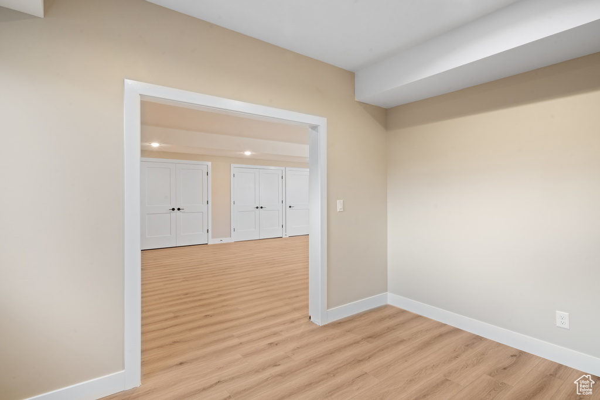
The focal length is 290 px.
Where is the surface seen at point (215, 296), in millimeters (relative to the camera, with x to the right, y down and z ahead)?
(-1109, 1258, 3854)

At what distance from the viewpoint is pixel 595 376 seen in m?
2.10

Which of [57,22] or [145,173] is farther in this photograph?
[145,173]

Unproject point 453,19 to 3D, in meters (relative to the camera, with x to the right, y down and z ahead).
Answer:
(1.17, -1.37, 2.24)

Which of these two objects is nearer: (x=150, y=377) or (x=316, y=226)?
(x=150, y=377)

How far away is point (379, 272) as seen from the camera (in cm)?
352

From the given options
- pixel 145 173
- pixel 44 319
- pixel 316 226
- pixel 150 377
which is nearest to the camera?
pixel 44 319

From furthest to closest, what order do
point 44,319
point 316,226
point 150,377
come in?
point 316,226 → point 150,377 → point 44,319

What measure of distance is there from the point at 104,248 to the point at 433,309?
3.06 meters

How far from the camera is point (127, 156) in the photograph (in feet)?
6.44

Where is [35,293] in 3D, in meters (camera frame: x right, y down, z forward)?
(-1.56, 0.55, 1.73)

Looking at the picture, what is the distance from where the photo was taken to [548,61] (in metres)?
2.26

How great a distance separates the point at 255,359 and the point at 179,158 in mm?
6022

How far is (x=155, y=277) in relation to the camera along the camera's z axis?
4688 millimetres

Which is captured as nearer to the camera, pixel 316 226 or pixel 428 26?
pixel 428 26

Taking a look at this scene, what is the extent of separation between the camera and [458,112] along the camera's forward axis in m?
2.92

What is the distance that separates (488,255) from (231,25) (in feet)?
9.86

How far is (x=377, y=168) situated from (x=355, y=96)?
865 millimetres

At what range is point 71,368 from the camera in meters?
1.82

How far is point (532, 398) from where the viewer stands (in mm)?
1877

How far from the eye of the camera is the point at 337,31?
2.44 metres

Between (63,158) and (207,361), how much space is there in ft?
5.80

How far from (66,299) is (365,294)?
273cm
